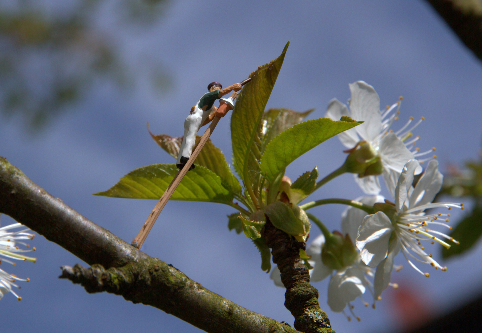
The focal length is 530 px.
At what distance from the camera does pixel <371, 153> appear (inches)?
4.8 in.

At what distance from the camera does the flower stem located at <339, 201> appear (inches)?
4.5 in.

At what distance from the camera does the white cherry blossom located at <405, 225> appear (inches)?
4.4 in.

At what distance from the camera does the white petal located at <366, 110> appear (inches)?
4.9 in.

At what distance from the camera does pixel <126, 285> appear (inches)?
3.1 in.

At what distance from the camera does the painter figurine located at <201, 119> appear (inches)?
3.8 in.

